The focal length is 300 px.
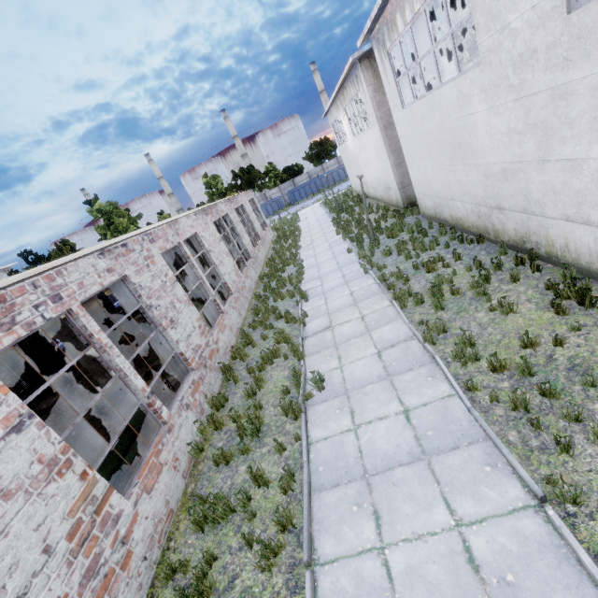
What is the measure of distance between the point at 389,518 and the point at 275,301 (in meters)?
10.2

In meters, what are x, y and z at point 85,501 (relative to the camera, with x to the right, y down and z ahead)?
(-3.20, 3.04, 4.49)

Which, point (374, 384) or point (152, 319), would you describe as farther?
point (152, 319)

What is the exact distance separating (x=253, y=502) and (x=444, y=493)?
3222 mm

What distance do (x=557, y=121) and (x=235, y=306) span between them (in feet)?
37.9

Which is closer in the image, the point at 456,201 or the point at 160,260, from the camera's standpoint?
the point at 160,260

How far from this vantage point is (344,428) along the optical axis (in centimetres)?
592

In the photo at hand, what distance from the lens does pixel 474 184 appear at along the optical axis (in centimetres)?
938

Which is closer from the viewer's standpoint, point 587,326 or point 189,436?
point 587,326

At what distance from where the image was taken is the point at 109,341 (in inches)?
240

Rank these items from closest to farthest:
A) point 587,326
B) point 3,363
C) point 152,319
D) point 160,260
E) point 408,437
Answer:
1. point 408,437
2. point 587,326
3. point 152,319
4. point 160,260
5. point 3,363

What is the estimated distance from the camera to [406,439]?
202 inches

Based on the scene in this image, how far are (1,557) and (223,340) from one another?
7664mm

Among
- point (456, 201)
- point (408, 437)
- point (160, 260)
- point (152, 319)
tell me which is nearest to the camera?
point (408, 437)

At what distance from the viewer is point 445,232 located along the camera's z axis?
1177 cm

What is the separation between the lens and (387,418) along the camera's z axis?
569cm

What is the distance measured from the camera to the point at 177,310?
884cm

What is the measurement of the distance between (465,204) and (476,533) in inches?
386

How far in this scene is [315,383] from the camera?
24.0ft

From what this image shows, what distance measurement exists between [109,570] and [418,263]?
34.2 ft

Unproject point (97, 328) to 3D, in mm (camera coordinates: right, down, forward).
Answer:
(-4004, 585, 5945)

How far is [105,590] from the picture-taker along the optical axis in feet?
14.0

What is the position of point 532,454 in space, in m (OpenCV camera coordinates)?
(3.23, 2.16, 4.14)
